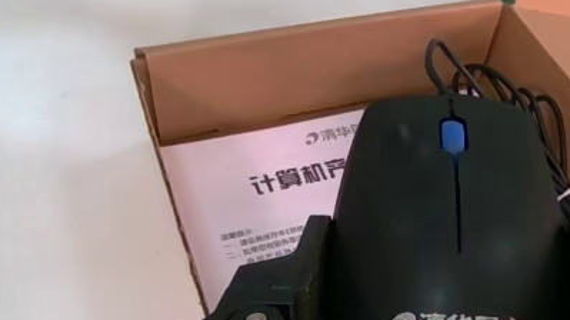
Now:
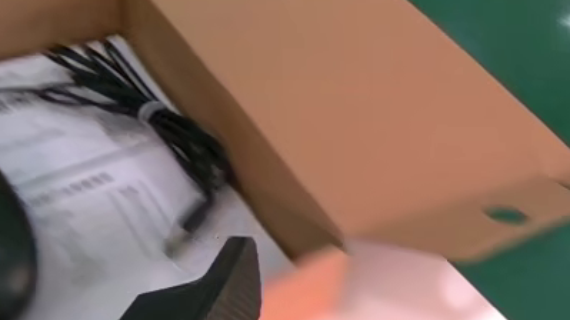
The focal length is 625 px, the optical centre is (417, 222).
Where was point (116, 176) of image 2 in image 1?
hidden
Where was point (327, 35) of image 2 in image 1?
out of view
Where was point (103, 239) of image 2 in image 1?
out of view
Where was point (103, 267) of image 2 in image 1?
out of view
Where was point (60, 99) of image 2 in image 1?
hidden
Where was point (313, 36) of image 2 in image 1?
out of view
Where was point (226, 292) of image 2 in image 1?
on the gripper
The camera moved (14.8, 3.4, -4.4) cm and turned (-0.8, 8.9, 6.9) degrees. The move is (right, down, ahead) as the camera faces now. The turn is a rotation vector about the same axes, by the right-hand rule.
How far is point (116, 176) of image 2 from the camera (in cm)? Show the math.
Same point in image 1: hidden, so can't triangulate
Estimated depth ≈ 32.7 cm
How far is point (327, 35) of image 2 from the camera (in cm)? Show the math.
Same point in image 1: out of view, so can't triangulate
Estimated depth ≈ 38.8 cm
